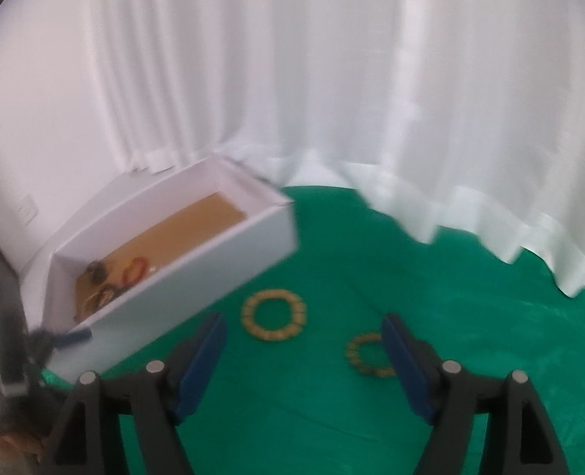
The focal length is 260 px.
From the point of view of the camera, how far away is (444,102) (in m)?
0.29

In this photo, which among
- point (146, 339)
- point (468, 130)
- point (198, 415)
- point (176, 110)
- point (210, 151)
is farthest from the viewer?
point (210, 151)

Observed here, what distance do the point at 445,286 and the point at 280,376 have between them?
278 millimetres

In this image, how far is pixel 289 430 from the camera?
23.1 cm

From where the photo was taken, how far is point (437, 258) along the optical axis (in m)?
0.39

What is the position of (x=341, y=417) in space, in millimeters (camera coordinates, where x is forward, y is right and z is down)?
(237, 54, 205)

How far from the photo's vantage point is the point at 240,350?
0.32 meters

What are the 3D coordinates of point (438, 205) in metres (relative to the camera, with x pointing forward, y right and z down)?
(0.367, 0.237, -0.054)

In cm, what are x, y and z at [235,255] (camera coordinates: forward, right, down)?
(36.2, -8.2, 2.6)

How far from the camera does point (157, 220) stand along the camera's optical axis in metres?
0.56

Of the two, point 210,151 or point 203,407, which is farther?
point 210,151

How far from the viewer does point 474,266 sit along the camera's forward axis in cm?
36.0

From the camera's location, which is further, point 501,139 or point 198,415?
point 501,139

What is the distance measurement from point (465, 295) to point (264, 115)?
521mm

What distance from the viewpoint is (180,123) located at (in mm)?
627

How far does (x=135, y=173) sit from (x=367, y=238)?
0.94 m

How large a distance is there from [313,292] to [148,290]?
236 mm

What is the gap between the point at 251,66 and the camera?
469mm

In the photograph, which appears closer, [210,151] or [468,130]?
[468,130]

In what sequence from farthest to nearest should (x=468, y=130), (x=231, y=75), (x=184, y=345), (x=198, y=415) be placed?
(x=231, y=75)
(x=468, y=130)
(x=198, y=415)
(x=184, y=345)

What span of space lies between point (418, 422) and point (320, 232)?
35.7cm

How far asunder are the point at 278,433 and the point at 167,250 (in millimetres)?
404

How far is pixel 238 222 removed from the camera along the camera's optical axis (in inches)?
20.63
